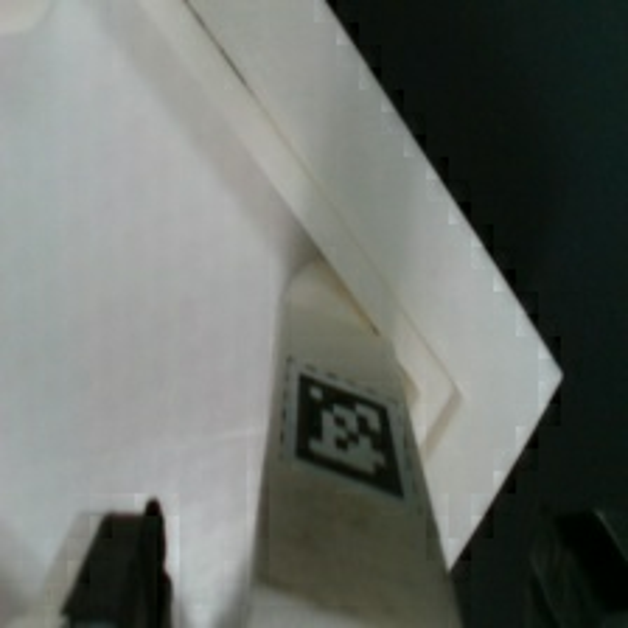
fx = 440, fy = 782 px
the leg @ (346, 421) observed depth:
9.1 cm.
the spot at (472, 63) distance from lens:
13.4 cm.
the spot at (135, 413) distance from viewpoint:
15.4 cm.
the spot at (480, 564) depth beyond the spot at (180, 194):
2.9 cm.
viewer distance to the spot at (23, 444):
15.5 cm.
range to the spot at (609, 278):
14.8 cm.
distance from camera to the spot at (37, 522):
16.2 cm.
